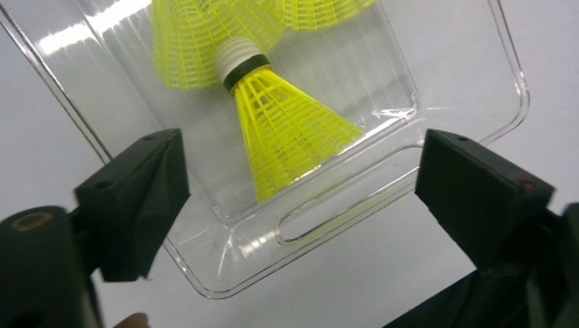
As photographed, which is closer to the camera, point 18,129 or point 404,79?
point 18,129

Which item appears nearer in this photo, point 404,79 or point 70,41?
point 70,41

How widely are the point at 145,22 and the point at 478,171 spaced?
186 millimetres

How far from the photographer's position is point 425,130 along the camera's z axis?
0.22 meters

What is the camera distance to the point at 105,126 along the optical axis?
167 mm

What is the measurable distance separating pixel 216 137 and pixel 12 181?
0.11 m

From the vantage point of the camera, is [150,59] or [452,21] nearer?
[150,59]

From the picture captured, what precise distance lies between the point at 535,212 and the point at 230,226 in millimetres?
148

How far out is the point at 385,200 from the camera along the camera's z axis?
0.673ft

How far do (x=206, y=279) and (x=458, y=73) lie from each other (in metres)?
0.24

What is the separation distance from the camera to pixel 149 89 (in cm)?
17.2

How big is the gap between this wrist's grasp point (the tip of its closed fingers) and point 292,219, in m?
0.09

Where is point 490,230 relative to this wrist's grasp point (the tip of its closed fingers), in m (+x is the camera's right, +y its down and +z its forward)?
(0.047, 0.022, -0.032)

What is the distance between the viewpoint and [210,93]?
0.596 ft

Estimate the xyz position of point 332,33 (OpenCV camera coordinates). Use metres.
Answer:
(0.029, -0.090, 0.203)

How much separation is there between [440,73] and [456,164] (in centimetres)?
17.1

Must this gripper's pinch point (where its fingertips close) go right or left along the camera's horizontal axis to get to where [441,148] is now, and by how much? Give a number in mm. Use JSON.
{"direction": "right", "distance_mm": 44}

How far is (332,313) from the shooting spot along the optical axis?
0.19 m

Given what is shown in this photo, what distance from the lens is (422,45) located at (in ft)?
0.74

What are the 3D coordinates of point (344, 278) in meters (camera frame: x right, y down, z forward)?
(0.036, 0.074, 0.192)

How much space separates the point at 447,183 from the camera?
3.61 inches

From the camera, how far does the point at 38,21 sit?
0.16 meters

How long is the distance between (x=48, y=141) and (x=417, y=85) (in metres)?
0.24

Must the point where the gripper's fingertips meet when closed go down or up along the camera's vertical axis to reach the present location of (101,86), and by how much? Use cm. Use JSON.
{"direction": "up", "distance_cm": 3.9}

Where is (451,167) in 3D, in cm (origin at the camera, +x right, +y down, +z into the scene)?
(4.9, 0.1, 9.0)
